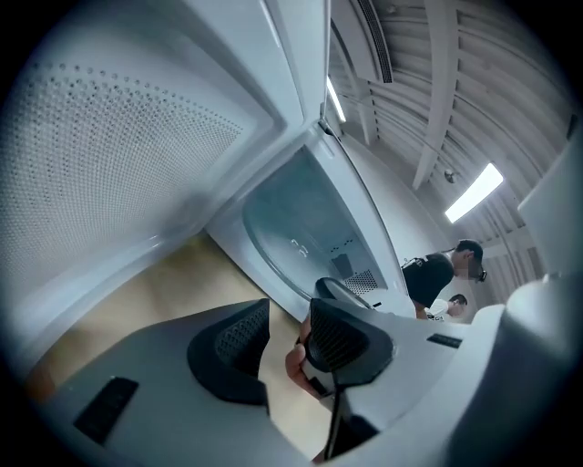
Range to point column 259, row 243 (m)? Roughly 0.301 m.
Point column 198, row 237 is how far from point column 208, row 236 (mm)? Around 21 mm.
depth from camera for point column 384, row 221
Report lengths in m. I'd say 2.558 m.
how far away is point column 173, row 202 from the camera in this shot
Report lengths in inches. I'd estimate 3.6 in.
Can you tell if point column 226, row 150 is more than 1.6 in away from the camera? yes
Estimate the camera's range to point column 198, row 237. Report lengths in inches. Estimated at 8.4 in.
